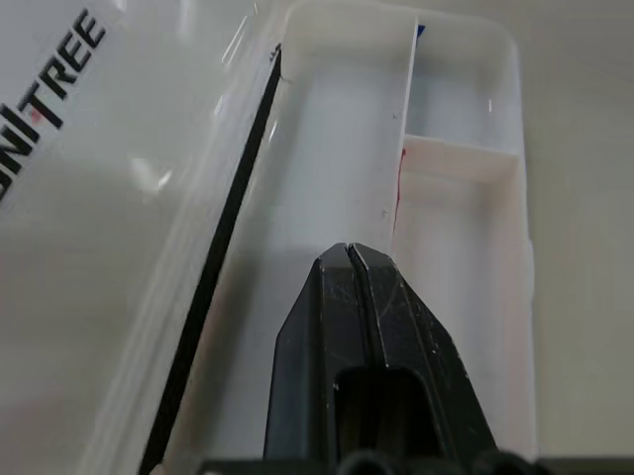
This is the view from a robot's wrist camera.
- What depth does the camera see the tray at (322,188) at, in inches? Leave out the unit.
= 5.1
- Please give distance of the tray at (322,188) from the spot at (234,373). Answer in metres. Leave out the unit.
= 0.063
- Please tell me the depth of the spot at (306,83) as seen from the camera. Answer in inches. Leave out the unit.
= 5.9
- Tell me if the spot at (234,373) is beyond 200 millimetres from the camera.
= nope
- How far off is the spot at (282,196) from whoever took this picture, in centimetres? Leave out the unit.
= 12.8
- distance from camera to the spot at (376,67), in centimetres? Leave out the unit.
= 15.4
